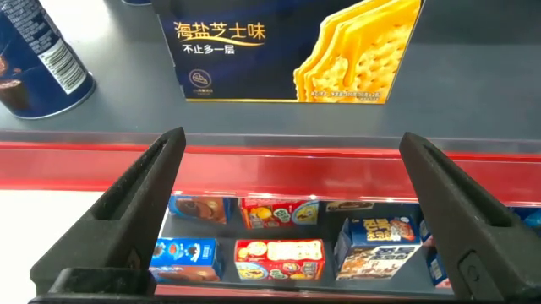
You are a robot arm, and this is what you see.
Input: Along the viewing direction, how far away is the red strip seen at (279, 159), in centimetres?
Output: 18.3 cm.
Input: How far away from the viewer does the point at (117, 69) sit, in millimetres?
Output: 241 mm.
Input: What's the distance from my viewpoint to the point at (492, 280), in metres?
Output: 0.072 m.
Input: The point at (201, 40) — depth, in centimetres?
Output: 17.1 cm.
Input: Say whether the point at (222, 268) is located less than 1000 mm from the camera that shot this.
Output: Yes.
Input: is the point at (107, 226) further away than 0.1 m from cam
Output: No.
